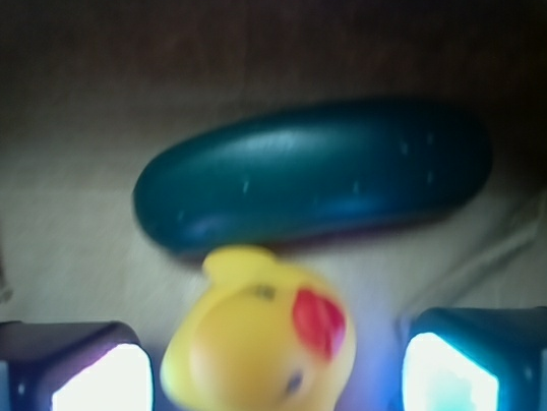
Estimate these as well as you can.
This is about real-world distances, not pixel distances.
The distance from the spot at (84, 186) to the spot at (68, 114) is 1.8 cm.
The z-distance from the camera to the spot at (0, 126) is 7.8 cm.
The distance between the camera and the spot at (81, 151) comes out to 7.9 cm.
The direct distance between the spot at (0, 126) and the spot at (74, 108) works out to 2.0 cm.
Looking through the camera, the spot at (84, 186) is about 7.9 cm away.
Measured in 3D, the distance from the spot at (87, 135) to the spot at (49, 109) is 1.2 cm.
